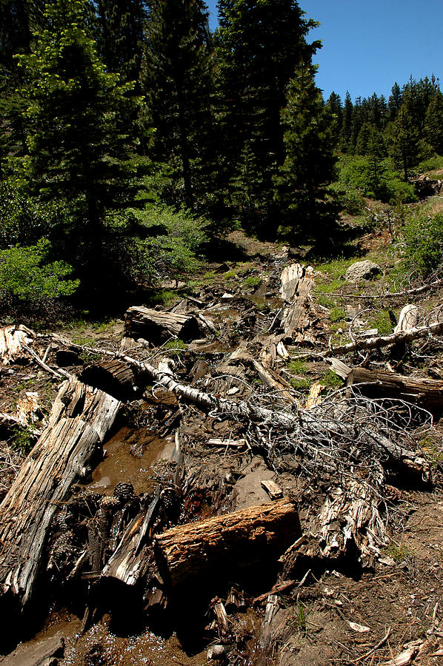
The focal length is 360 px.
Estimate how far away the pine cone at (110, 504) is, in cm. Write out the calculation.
Edge pixels: (100, 503), (121, 503)
Physical size ≈ 26.4 cm
Size in the image = 121 − 100 = 21 px
Distance = focal length × physical size / size in the image = 360 × 26.4 / 21 = 452.6 cm
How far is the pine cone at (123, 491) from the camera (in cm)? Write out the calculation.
Edge pixels: (112, 492), (134, 492)
Physical size ≈ 26.6 cm
Size in the image = 134 − 112 = 22 px
Distance = focal length × physical size / size in the image = 360 × 26.6 / 22 = 435.3 cm
